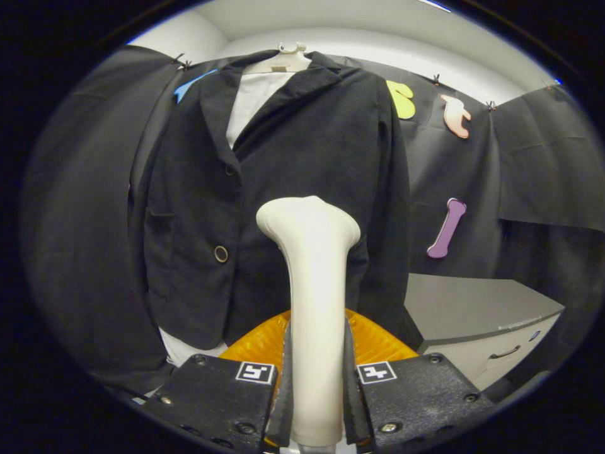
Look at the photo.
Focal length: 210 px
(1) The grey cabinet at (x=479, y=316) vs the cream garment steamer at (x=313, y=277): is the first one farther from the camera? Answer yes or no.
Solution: Yes.
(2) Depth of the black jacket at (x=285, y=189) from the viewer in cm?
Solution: 25.7cm.
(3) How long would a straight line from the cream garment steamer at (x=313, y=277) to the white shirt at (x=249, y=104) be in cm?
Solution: 31.3cm.
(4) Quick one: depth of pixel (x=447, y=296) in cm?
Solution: 33.8cm.
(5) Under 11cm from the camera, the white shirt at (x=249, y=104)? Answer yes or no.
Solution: No.
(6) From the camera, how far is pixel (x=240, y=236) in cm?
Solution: 25.8cm.
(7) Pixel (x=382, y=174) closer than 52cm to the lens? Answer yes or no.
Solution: Yes.
